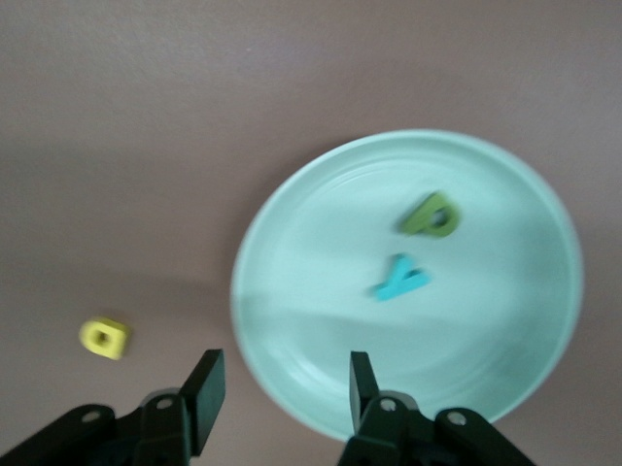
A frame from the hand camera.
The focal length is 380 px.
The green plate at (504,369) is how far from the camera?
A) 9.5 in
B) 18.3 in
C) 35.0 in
A
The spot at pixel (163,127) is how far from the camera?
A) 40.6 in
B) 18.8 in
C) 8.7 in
C
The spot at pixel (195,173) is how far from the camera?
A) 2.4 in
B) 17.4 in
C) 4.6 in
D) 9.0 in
D
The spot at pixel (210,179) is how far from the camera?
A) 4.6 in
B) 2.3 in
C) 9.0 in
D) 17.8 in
C
